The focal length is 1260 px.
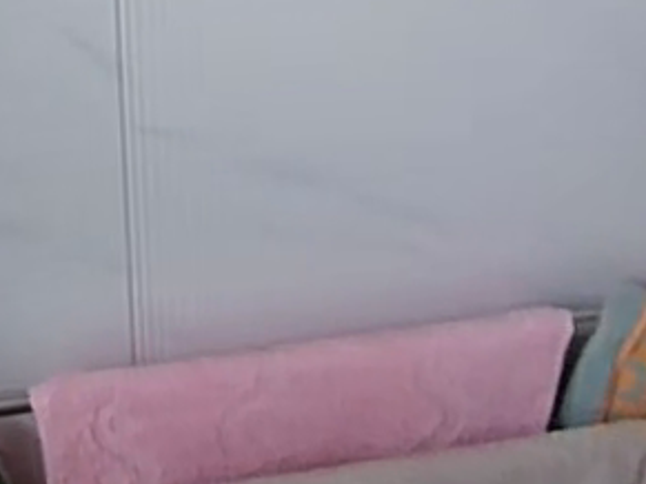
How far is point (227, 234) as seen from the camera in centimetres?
79.3

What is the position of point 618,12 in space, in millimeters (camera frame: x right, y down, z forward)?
(169, -134, 772)

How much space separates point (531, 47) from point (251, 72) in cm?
17.0

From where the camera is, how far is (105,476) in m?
0.784

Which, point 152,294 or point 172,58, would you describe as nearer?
point 172,58

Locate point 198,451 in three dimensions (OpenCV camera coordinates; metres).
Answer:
(-0.077, 0.131, 0.788)

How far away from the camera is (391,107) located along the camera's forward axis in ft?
2.587

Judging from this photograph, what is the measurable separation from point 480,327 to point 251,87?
0.208 metres

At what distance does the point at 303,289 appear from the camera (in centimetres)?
84.2

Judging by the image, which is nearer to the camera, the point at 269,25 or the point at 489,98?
the point at 269,25

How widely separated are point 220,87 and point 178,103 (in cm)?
2.7

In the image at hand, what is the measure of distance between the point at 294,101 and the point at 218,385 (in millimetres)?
179

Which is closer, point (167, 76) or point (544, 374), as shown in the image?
point (167, 76)

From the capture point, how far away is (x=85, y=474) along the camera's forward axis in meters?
0.778

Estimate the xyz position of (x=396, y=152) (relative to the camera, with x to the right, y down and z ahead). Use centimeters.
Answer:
(4.4, -5.6, 80.7)

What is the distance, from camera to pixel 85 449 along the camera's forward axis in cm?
76.5

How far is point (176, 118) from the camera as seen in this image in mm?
732

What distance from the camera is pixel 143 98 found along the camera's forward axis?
2.332 feet

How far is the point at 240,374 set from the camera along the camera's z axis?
0.774m

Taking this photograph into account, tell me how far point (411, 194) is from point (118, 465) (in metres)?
0.254

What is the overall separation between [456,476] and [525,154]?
8.08 inches
